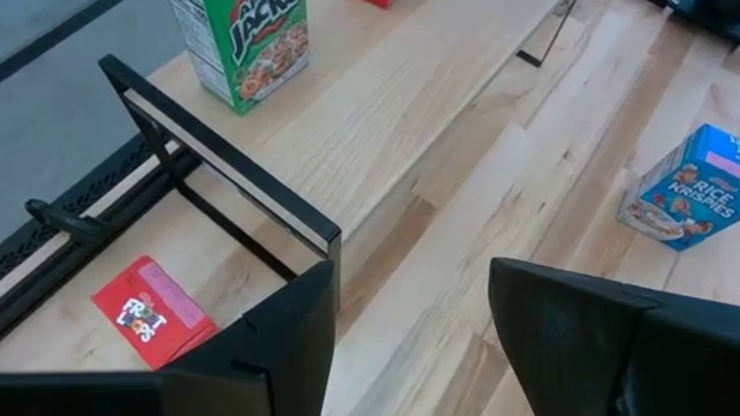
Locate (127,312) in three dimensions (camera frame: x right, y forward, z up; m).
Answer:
(-0.150, 0.281, -0.064)

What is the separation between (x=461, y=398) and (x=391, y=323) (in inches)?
3.41

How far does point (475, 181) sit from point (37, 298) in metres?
0.428

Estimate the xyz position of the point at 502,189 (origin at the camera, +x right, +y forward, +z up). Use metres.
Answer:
(0.143, 0.493, 0.020)

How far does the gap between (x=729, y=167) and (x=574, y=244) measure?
5.83 inches

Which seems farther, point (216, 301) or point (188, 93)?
point (216, 301)

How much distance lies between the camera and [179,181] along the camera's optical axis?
1.477 feet

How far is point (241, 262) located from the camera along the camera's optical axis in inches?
16.91

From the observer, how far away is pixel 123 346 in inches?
15.26

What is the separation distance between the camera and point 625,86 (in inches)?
22.83

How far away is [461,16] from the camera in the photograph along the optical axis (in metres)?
0.391

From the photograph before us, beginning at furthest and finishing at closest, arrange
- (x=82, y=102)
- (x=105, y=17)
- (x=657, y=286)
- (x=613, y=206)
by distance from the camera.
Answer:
(x=105, y=17) > (x=82, y=102) > (x=613, y=206) > (x=657, y=286)

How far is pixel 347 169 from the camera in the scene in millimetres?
311

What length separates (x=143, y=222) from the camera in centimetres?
43.8

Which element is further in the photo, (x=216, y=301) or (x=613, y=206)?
(x=613, y=206)

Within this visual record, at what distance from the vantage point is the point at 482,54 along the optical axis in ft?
1.220

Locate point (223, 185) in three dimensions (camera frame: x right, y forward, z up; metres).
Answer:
(-0.149, 0.464, 0.023)

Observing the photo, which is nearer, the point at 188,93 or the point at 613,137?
the point at 188,93

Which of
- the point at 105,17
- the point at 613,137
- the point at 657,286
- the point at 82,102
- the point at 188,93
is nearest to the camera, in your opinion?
the point at 188,93

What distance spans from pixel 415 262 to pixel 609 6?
0.504m

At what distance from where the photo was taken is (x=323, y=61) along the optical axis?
1.166 feet

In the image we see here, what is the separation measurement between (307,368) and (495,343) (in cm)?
37.5

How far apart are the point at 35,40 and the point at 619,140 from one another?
1.883 meters
